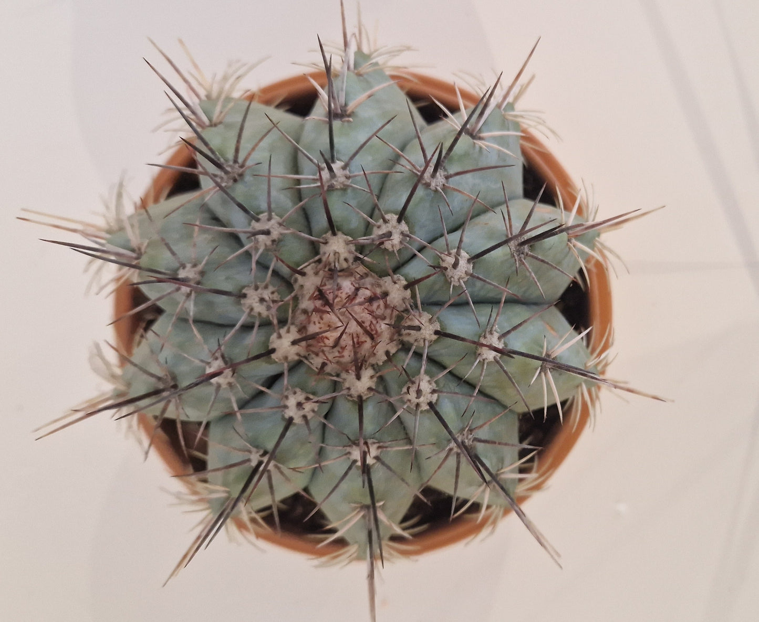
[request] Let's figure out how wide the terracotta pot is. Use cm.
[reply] Approximately 12.3cm
